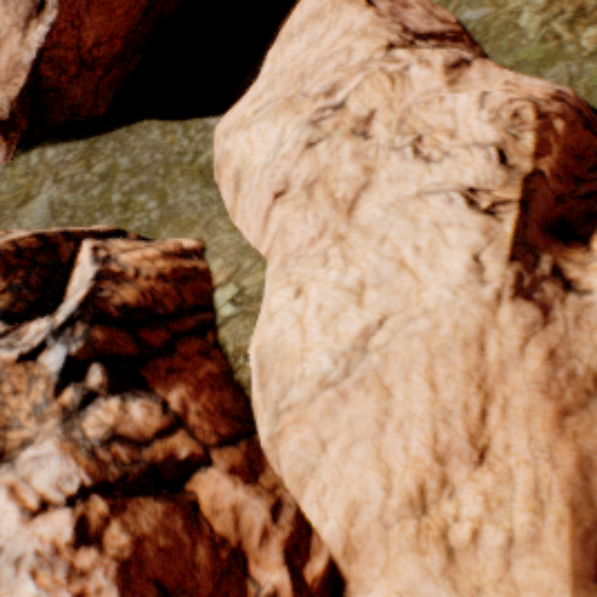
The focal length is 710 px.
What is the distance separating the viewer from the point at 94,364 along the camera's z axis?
1640 cm

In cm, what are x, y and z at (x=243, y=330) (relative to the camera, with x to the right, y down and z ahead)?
(-150, 71, 1916)

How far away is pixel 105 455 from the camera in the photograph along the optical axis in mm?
15392

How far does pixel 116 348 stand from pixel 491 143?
10.2 m

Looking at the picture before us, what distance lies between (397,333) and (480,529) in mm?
4071

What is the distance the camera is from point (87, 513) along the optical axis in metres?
14.8

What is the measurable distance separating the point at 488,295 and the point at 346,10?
1228 centimetres

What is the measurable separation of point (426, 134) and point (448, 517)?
8938 mm

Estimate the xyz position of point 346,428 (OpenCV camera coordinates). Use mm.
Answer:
(930, 2589, 16152)

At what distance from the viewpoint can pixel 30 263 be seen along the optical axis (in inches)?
766

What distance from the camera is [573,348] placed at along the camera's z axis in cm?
1599

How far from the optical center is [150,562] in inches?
576

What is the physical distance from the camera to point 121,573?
14.3m

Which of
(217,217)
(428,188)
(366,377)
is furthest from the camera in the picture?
(217,217)

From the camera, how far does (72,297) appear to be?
1794 centimetres

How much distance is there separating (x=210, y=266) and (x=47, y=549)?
9.78 meters

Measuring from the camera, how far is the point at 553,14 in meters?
23.7

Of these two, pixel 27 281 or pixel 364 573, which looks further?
pixel 27 281

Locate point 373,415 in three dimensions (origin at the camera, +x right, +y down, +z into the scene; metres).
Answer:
(1.48, 2.28, 16.00)

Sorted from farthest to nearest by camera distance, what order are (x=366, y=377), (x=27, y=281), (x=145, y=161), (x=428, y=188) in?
(x=145, y=161) > (x=27, y=281) > (x=428, y=188) > (x=366, y=377)

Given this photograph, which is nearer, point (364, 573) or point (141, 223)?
point (364, 573)

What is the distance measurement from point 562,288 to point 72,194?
17.5m
